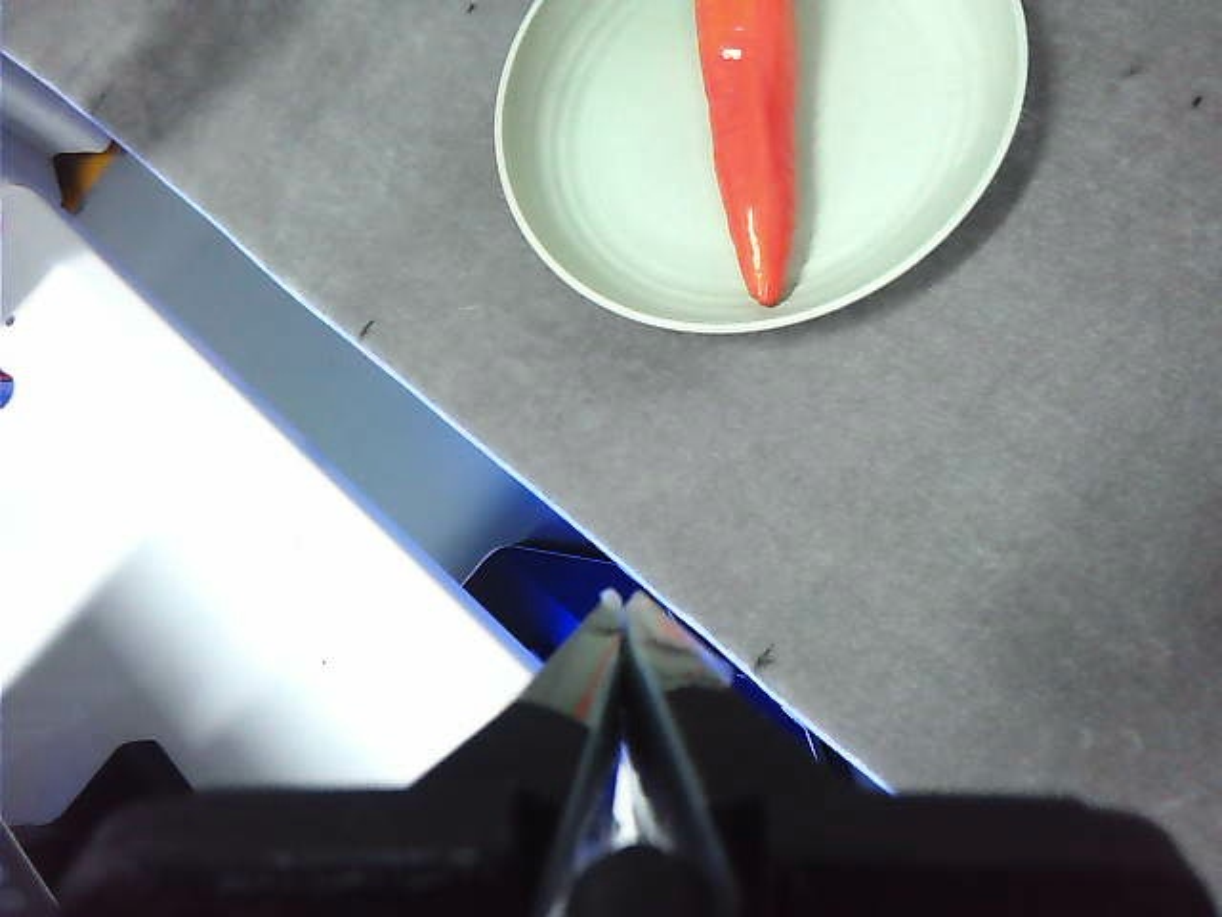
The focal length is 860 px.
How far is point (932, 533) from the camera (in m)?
0.296
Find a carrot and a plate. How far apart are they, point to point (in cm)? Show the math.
Carrot: pixel (749, 132), depth ≈ 31.3 cm
Plate: pixel (898, 172), depth ≈ 32.4 cm
Gap across the image ≈ 5.8 cm
Depth gap = 32.4 - 31.3 = 1.1 cm
Straight-line distance = √(gap across the image² + depth gap²) = √(5.8² + 1.1²) = 5.9 cm
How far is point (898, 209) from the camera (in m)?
0.319
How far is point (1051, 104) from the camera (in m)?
0.318
